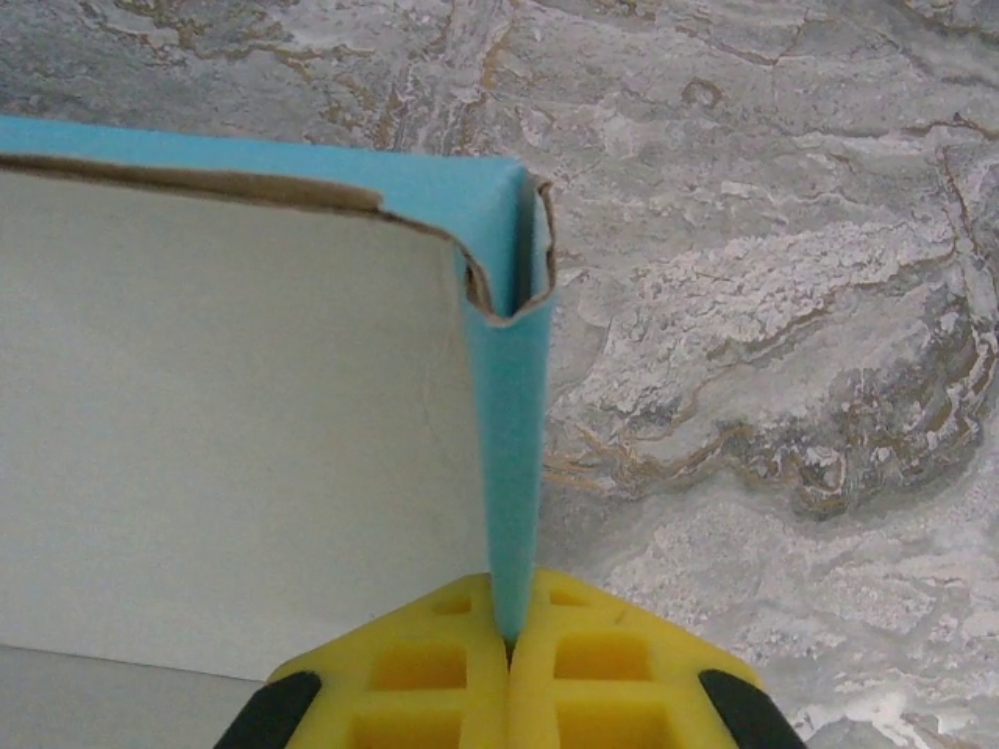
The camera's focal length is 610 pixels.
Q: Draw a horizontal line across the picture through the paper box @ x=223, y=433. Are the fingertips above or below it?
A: The fingertips appear below the paper box @ x=223, y=433 in the picture.
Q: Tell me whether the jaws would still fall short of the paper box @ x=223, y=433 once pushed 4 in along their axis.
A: No.
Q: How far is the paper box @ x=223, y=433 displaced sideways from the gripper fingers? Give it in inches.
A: Should be 2.5 in to the left.
